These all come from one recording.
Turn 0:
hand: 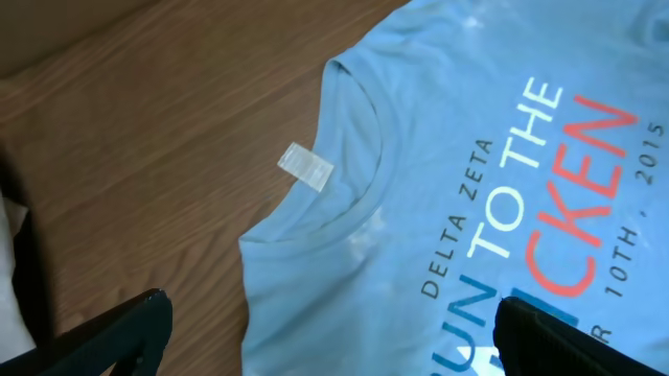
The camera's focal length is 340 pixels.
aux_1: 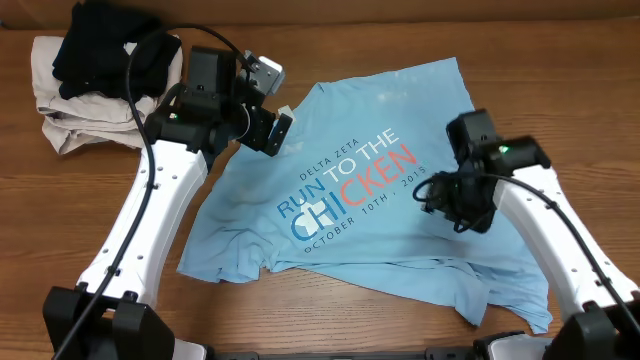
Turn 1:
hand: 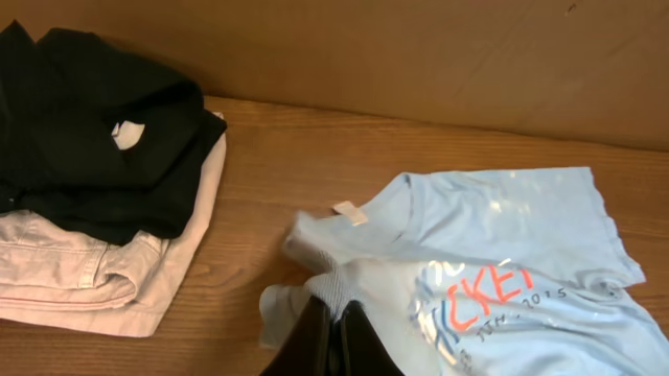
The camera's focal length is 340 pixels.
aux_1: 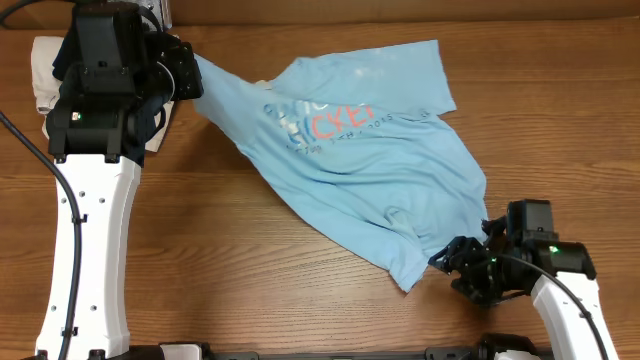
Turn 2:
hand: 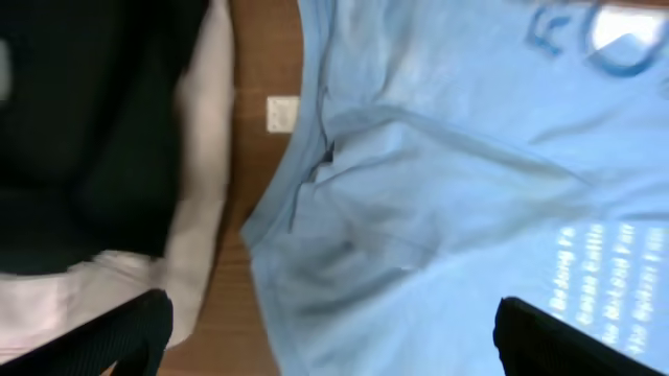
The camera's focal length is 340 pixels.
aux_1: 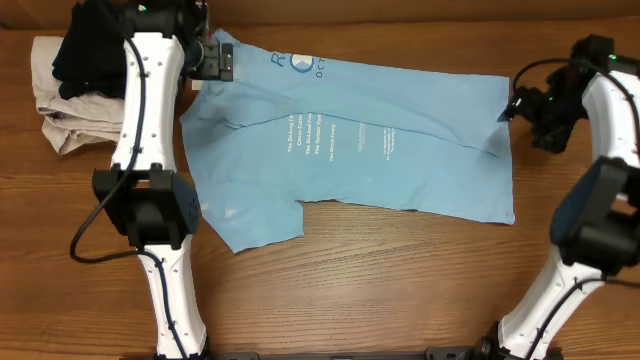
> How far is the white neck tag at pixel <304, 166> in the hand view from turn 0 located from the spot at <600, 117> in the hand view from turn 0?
27.7 cm
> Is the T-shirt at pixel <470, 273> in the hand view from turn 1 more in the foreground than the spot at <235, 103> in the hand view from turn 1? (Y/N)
Y
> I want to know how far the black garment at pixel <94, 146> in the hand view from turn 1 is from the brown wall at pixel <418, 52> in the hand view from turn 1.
35.7 cm
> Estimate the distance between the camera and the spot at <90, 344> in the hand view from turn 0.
6.5 cm
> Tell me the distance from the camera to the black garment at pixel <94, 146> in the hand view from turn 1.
29.6 cm
